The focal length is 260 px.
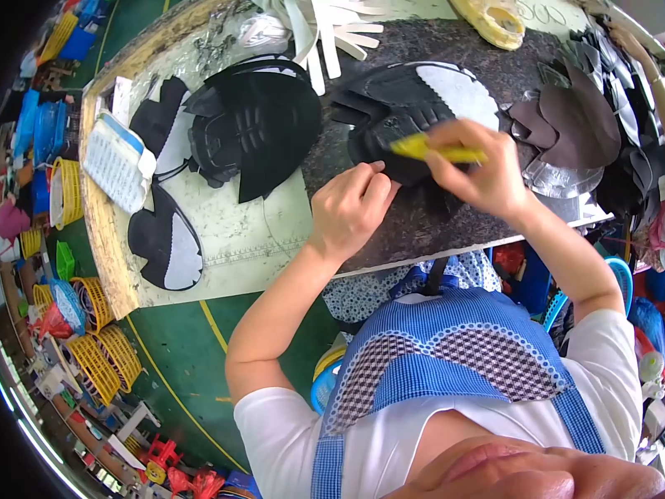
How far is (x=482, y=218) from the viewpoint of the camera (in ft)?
1.026

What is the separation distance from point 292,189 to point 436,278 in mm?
276

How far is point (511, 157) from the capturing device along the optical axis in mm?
186

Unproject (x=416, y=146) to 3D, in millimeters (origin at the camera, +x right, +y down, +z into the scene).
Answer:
(93, -117, 263)

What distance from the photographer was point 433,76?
0.831 ft

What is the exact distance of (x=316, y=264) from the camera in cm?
30.8

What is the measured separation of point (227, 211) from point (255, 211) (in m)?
0.050

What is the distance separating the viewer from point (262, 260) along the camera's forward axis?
39.2 centimetres

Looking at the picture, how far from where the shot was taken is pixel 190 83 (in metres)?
0.321

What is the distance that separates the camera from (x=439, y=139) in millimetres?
224

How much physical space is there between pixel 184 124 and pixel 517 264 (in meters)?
1.073

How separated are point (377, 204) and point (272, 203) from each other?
0.179 metres

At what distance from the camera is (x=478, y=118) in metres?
0.260

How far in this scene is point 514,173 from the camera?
7.70 inches

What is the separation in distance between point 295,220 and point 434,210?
7.73 inches

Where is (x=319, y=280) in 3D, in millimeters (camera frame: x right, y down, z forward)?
(-17, 38, 321)

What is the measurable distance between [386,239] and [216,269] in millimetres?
285

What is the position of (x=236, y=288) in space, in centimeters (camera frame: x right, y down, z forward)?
(-16.3, 6.4, 41.0)
